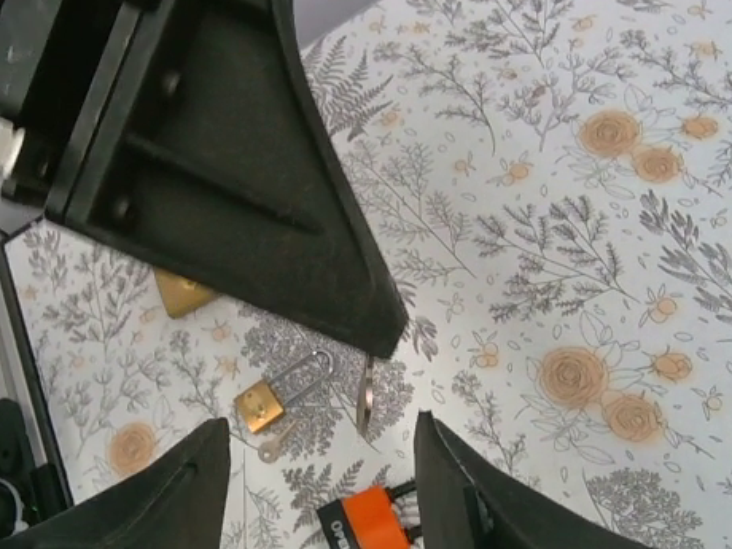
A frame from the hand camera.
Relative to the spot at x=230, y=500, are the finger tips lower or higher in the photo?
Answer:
higher
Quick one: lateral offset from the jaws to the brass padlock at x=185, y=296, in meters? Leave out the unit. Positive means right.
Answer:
-0.11
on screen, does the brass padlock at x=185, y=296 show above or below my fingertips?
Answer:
above
